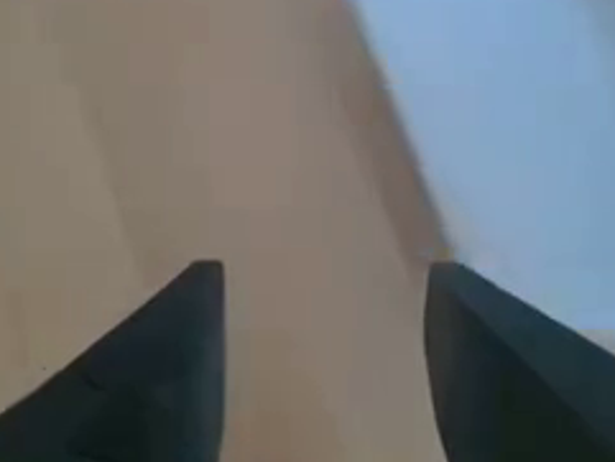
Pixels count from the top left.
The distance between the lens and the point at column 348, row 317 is 12 in.
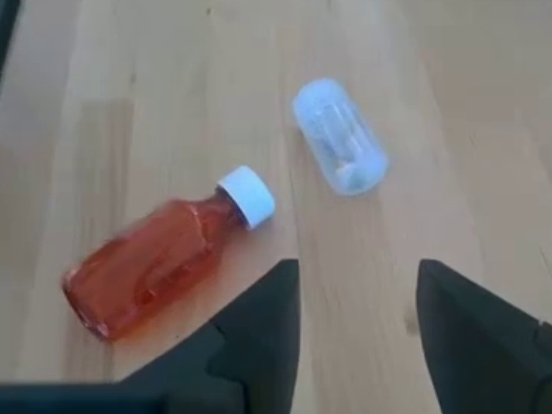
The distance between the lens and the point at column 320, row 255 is 10 in.
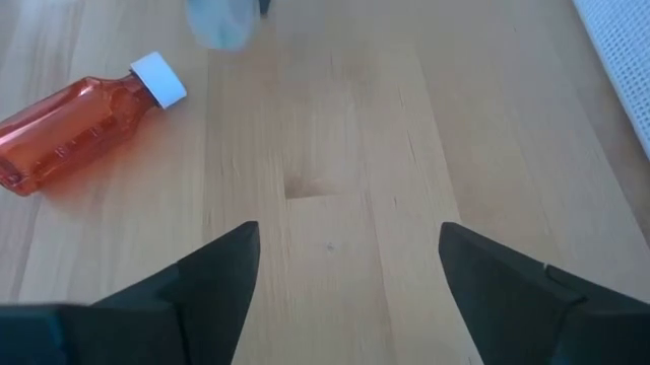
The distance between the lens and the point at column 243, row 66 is 9 in.
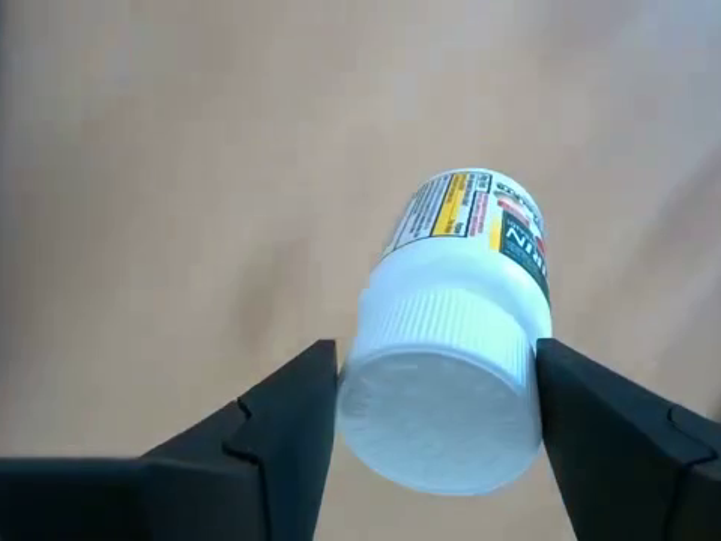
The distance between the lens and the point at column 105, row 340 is 9 in.
